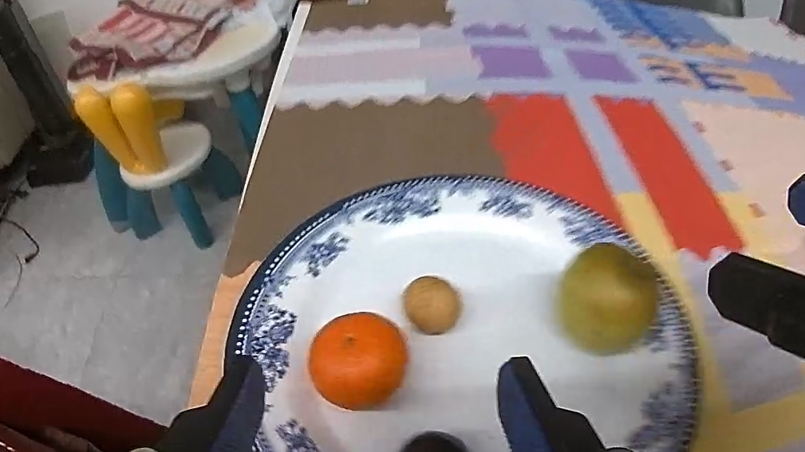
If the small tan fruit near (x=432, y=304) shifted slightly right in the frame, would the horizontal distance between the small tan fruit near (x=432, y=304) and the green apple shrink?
Yes
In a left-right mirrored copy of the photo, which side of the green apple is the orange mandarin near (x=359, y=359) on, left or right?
Right
